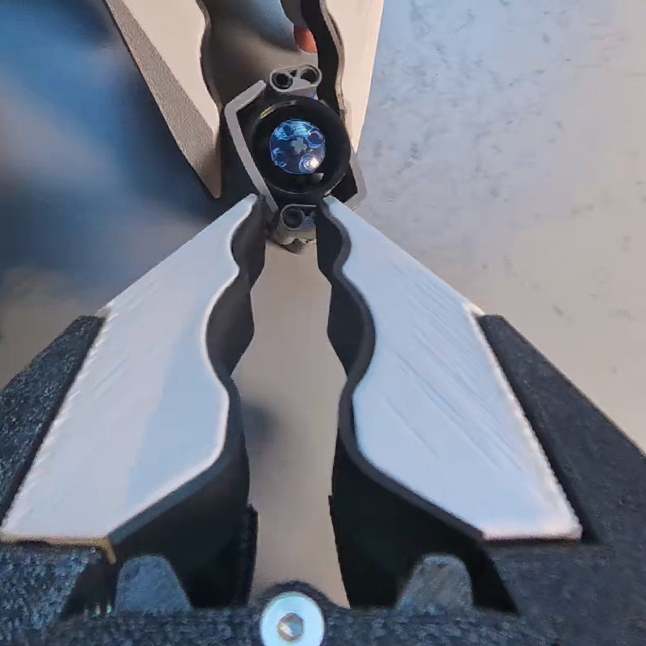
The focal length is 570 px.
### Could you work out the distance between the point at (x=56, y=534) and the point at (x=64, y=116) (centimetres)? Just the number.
16.5

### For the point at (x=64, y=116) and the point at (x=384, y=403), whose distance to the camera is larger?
point at (x=64, y=116)

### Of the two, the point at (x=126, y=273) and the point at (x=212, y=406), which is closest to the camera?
point at (x=212, y=406)

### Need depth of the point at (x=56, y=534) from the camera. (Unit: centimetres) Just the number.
6.5

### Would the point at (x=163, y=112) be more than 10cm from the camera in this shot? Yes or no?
Yes

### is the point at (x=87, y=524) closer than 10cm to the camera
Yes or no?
Yes

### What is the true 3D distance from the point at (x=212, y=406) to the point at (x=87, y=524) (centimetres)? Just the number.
2.1

